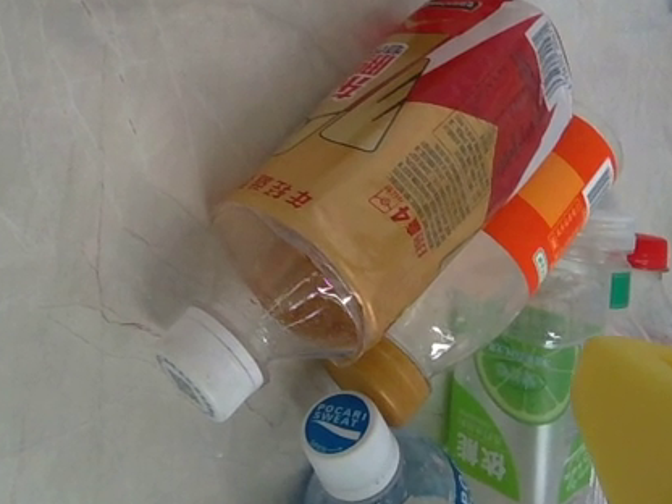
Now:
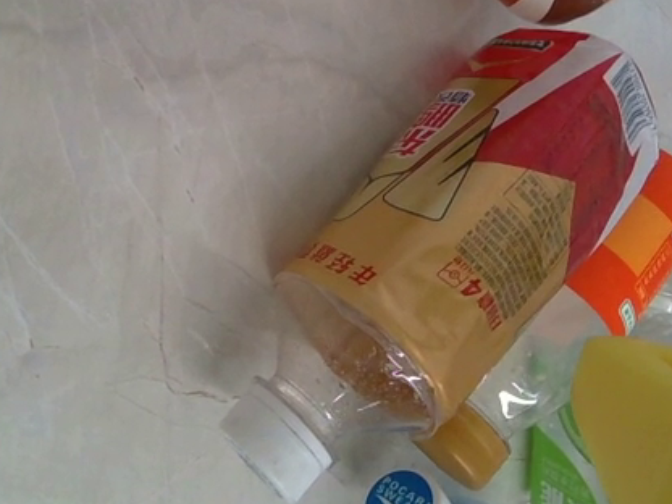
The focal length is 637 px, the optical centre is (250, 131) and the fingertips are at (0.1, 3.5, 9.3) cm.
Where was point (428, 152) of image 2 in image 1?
[364, 95]
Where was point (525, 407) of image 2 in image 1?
[445, 350]
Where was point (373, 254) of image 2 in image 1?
[310, 181]
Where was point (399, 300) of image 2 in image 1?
[333, 222]
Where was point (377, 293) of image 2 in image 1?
[312, 215]
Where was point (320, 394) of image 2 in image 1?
[255, 315]
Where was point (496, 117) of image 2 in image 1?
[427, 64]
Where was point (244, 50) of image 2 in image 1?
out of view
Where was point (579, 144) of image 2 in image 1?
[502, 92]
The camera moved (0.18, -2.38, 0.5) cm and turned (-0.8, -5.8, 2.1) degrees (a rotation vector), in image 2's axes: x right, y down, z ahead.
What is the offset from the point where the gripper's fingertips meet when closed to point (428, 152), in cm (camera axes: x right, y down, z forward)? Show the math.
Same point in image 1: (364, 95)
Lens distortion: small
Without the rotation = (364, 95) rotated by (0.8, 5.8, -2.1) degrees = (431, 80)
Shift in y = 80 - 152 = -72 px
Pixels from centre = 80 - 131 = -51 px
Depth = (focal length * move down - pixels from centre * move ahead) / shift = (637 * (-2.38) - (-51) * 0.5) / (-72) = (-1516.06 - (-25.5)) / (-72) = -1490.56 / (-72) = 20.7 cm
Right of the camera = (x - centre x) * depth / focal length = (428 - 250) * 20.7 / 637 = 5.8 cm
Down from the camera = (y - centre y) * depth / focal length = (152 - 131) * 20.7 / 637 = 0.7 cm
From the fingertips = (right, down, depth) - fingertips = (5.8, 0.7, 20.7) - (0.1, 3.5, 9.3) = (5.7, -2.8, 11.4) cm
Between the fingers? no
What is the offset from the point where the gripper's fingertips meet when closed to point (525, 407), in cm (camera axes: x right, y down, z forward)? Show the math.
Same point in image 1: (445, 350)
Lens distortion: small
Without the rotation = (445, 350) rotated by (0.8, 5.8, -2.1) degrees = (525, 339)
Shift in y = 339 - 407 = -68 px
Pixels from centre = 339 - 131 = 208 px
Depth = (focal length * move down - pixels from centre * move ahead) / shift = (637 * (-2.38) - 208 * 0.5) / (-68) = (-1516.06 - 104) / (-68) = -1620.06 / (-68) = 23.8 cm
Right of the camera: about 10.4 cm
Down from the camera: about 10.5 cm
From the fingertips = (right, down, depth) - fingertips = (10.4, 10.5, 23.8) - (0.1, 3.5, 9.3) = (10.3, 7.0, 14.5) cm
Between the fingers? no
